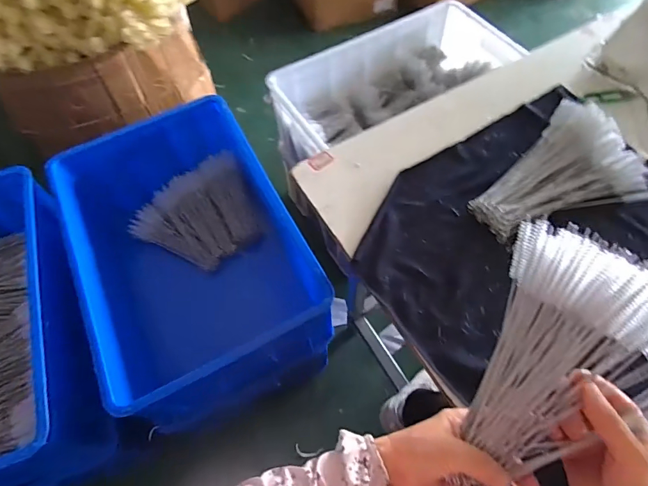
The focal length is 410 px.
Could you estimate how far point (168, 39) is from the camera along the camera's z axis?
3.823ft

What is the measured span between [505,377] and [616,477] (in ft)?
0.330

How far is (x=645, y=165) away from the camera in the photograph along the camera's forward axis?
585 mm

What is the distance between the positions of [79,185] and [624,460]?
1.029 meters

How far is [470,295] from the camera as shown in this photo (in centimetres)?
53.4

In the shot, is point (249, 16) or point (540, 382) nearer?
point (540, 382)

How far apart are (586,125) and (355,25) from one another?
1572mm

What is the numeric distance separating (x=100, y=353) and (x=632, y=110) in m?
0.977

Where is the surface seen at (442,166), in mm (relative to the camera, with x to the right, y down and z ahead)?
(183, -118, 639)

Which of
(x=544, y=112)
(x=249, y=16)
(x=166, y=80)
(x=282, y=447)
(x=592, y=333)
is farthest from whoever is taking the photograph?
(x=249, y=16)

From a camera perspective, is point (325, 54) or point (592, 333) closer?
point (592, 333)

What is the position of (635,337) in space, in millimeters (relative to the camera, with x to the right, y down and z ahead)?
(253, 77, 337)

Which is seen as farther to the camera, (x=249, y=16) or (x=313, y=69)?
(x=249, y=16)

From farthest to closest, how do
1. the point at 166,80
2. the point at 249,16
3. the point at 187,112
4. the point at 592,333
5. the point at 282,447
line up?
the point at 249,16
the point at 166,80
the point at 282,447
the point at 187,112
the point at 592,333

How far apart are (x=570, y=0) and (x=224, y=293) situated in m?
2.125

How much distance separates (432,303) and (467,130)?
0.298 m

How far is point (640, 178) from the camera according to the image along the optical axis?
0.586 meters

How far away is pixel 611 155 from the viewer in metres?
0.594

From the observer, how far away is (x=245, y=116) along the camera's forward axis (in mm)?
1631

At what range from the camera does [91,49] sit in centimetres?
103.4

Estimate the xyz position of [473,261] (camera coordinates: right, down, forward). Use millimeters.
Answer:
(199, 25, 552)

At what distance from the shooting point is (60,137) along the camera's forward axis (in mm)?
1205

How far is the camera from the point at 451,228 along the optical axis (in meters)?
0.560
